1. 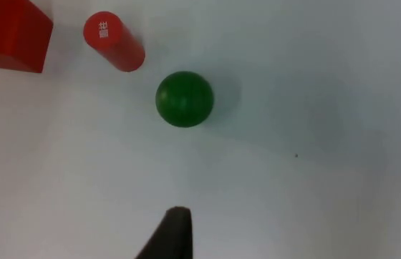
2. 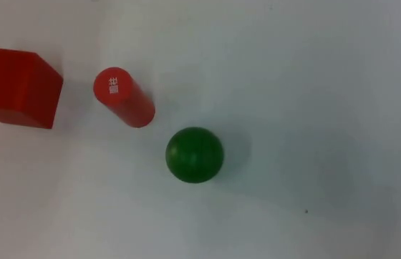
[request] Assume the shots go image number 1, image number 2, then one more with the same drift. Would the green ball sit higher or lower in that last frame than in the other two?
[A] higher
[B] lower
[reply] B
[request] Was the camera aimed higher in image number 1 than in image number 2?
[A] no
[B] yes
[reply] A
